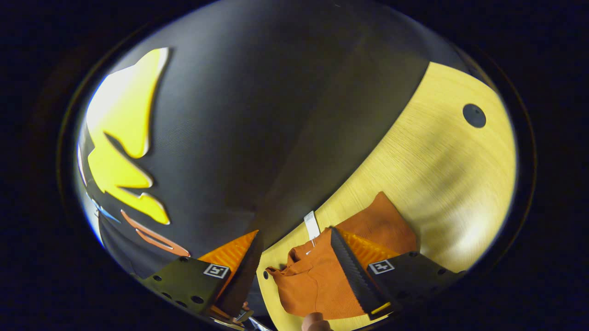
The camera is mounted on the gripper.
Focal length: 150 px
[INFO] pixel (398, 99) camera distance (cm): 21.4
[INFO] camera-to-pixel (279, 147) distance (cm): 19.7
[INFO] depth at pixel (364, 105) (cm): 19.6
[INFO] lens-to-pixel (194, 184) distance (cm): 18.0
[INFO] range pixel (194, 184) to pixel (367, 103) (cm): 30.2
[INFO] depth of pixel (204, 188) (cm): 19.3
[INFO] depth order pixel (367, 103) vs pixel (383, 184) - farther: pixel (383, 184)
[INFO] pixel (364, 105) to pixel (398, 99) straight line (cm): 11.4
